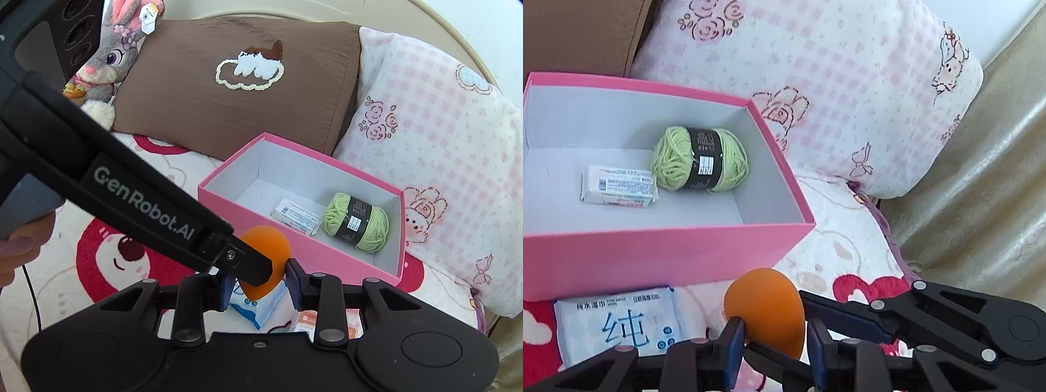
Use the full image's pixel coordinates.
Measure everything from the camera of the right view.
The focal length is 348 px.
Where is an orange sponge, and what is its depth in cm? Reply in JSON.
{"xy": [764, 314], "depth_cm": 15.0}
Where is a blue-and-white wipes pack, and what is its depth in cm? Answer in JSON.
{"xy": [618, 328], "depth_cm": 28.9}
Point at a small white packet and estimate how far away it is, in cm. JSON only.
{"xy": [619, 188], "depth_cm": 36.2}
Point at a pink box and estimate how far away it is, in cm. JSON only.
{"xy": [660, 256], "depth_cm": 29.1}
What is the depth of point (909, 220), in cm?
92.6
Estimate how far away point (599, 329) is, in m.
0.28
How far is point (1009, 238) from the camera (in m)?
0.69
